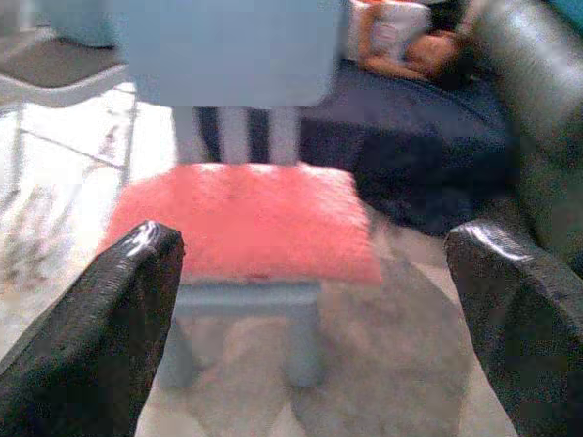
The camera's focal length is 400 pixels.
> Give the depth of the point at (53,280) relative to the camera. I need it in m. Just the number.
0.959
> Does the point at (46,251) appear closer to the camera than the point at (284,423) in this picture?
Nope.
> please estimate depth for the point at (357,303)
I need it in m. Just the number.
0.940
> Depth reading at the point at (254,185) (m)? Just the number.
0.660
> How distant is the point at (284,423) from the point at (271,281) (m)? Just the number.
0.350
